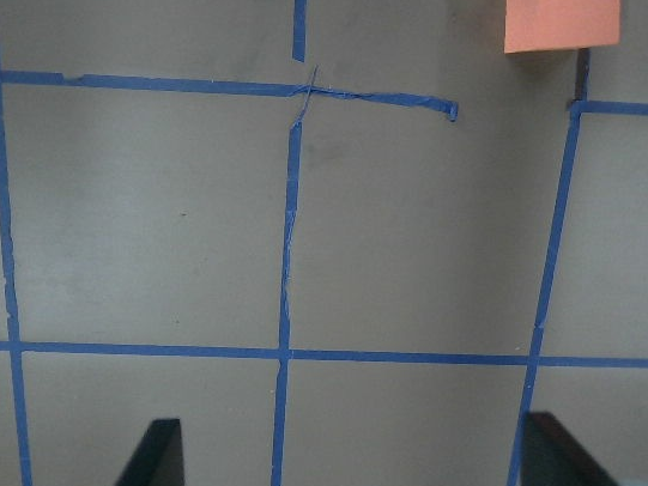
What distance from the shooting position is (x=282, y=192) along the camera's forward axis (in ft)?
1.577

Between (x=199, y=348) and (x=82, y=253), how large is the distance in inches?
5.35

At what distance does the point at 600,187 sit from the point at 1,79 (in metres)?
0.515

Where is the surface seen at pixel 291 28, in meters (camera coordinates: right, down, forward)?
(-0.026, -0.173, 0.443)

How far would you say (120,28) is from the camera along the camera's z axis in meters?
0.434

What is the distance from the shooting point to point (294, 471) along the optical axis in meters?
0.561

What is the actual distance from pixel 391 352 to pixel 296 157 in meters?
0.205

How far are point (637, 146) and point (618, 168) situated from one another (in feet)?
0.078

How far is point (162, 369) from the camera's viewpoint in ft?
1.708

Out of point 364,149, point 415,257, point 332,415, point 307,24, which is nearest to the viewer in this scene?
point 307,24

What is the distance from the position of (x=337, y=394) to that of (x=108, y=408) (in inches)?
8.59

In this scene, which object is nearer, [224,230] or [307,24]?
[307,24]

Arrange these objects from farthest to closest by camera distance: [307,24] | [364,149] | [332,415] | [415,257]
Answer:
[332,415], [415,257], [364,149], [307,24]

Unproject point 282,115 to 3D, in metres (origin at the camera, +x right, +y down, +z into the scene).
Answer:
(-0.035, -0.107, 0.462)

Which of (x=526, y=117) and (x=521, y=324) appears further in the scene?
(x=521, y=324)

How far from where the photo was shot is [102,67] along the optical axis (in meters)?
0.441

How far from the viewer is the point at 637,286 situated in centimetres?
52.8

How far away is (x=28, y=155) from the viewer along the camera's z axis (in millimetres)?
457

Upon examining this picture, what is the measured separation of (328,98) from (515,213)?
0.639 feet

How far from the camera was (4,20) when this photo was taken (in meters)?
0.425

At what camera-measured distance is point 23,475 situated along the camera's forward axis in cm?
54.4

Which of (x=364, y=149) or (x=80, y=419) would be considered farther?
(x=80, y=419)

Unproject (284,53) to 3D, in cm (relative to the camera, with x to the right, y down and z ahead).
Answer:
(-3.2, -15.4, 44.8)
